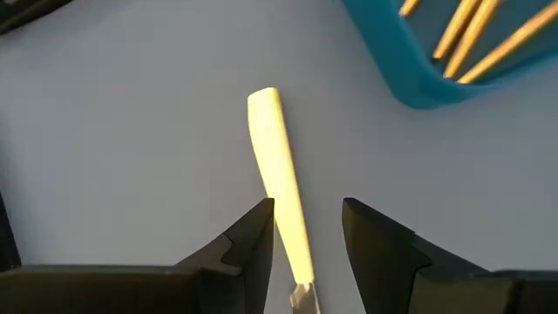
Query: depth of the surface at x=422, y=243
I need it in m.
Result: Roughly 0.070 m
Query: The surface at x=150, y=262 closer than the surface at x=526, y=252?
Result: No
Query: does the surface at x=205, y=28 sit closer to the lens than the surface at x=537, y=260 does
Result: No
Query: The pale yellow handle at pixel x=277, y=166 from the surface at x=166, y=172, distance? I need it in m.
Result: Roughly 0.084 m
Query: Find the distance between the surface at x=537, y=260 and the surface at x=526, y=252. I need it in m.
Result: Roughly 0.007 m
